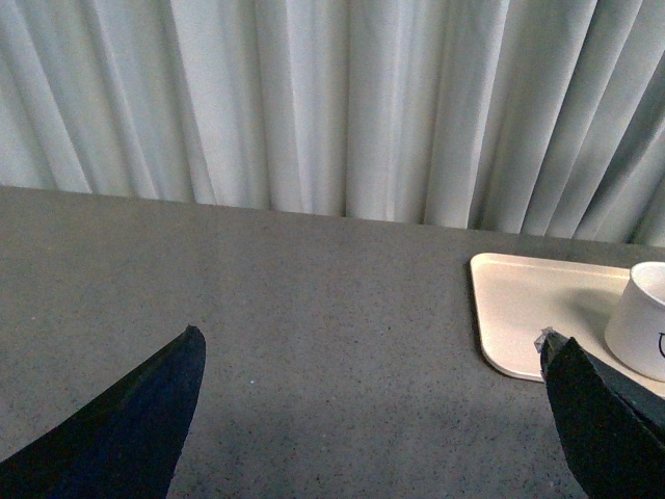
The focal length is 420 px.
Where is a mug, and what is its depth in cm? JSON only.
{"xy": [644, 322], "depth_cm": 37.9}
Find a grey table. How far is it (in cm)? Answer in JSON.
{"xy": [260, 312], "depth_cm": 48.3}
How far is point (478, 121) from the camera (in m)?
0.57
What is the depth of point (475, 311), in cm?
49.2
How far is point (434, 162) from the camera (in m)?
0.64
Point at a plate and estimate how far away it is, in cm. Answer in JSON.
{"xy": [531, 301], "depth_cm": 50.9}
